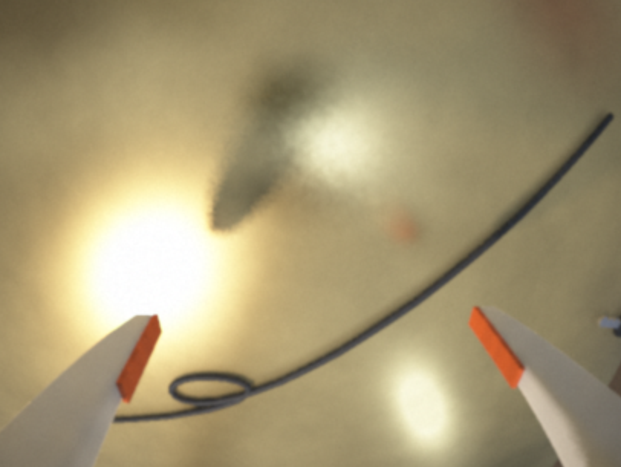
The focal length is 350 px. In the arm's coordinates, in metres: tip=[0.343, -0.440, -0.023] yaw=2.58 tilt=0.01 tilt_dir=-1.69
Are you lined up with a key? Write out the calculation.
Key: at (620, 322)
Going straight down, the gripper lands at: (314, 271)
Error right in the image ≈ 0.212 m
Error up in the image ≈ -0.048 m
Image right, in the arm's axes = (cos(yaw), sin(yaw)) = (cos(2.58), sin(2.58)) = (-0.846, 0.533)
Image up, in the arm's axes = (-sin(yaw), cos(yaw)) = (-0.533, -0.846)
Move = error right × image right + error up × image up = 0.212 × (-0.846, 0.533) + (-0.048) × (-0.533, -0.846) = (-0.154, 0.154) m
Goal = tip + move = (0.343, -0.440) + (-0.154, 0.154) = (0.189, -0.286) m
Length of the move = √((-0.154)² + 0.154²) = 0.218 m
Lined up (within 0.02 m)? 0.218 ≥ 0.02, so no
